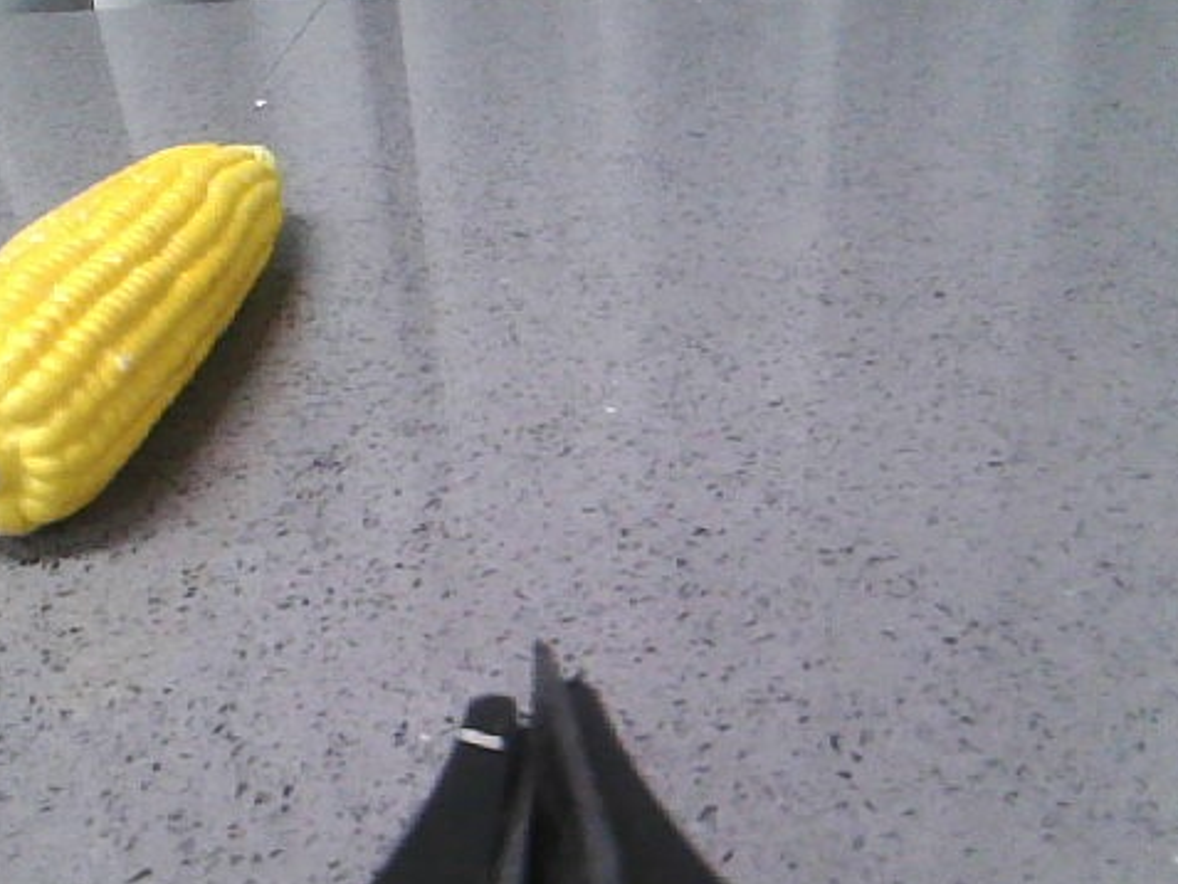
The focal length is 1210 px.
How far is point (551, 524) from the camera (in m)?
0.249
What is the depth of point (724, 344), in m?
0.310
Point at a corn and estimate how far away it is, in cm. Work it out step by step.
Location: (80, 337)
Endpoints: (8, 243), (172, 407)
Size in the image = √((172 - 8)² + (407 - 243)²) = 232 px
Real size ≈ 4.9 cm
Depth = focal length · real size / size in the image = 1210 · 4.9 / 232 = 25.6 cm
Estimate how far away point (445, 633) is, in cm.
22.3
